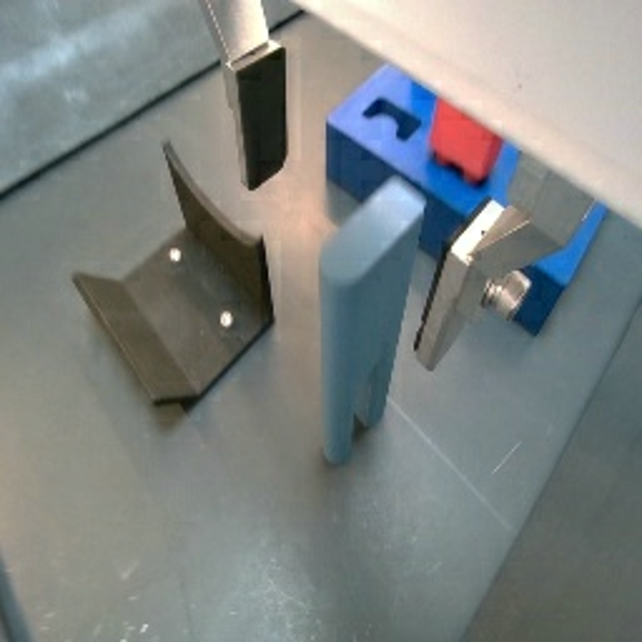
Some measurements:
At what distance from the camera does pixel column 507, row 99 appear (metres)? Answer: Approx. 0.066 m.
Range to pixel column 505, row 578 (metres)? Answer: Approx. 0.230 m.
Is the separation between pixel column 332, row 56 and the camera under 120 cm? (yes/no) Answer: Yes.
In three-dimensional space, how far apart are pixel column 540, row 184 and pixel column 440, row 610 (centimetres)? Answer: Approx. 21.3 cm.
